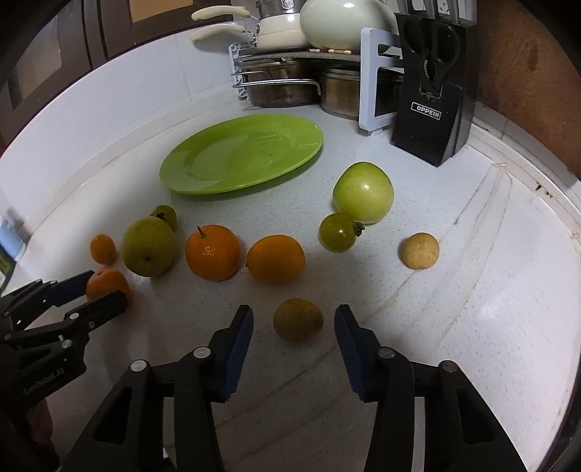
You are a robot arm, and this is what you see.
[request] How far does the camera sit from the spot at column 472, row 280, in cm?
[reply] 13.9 centimeters
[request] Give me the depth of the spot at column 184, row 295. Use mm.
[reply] 153 millimeters
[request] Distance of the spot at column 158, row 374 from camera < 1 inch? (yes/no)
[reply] No
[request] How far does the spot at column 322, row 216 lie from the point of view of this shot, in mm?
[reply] 192 millimeters
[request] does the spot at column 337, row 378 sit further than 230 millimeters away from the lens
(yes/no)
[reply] No
